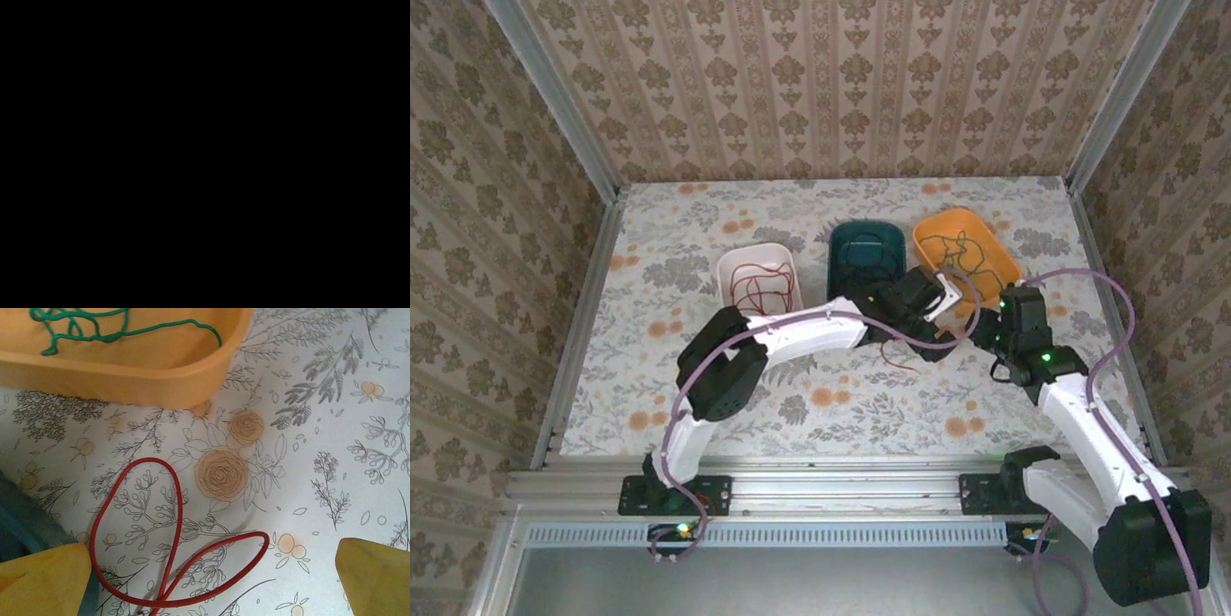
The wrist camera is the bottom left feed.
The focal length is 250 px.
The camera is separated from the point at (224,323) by 205 millimetres.
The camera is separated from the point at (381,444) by 185 millimetres.
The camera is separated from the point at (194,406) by 196 millimetres.
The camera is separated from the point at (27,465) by 187 millimetres.
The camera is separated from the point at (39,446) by 190 millimetres.
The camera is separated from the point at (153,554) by 169 millimetres.
